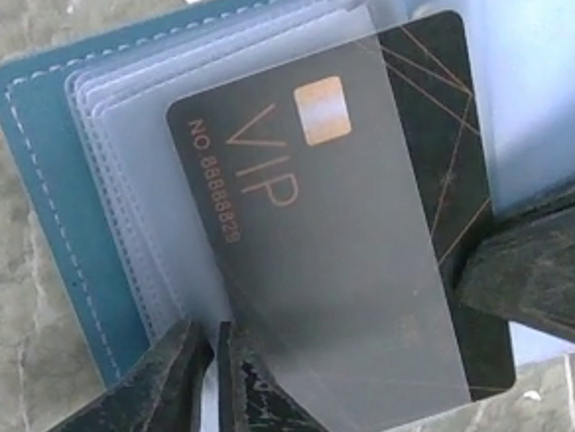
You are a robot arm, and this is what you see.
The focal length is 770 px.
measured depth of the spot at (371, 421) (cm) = 16.9
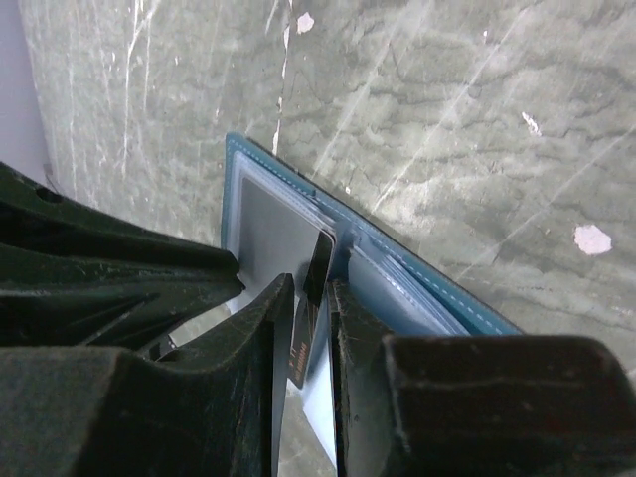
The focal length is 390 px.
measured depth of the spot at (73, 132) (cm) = 41.5
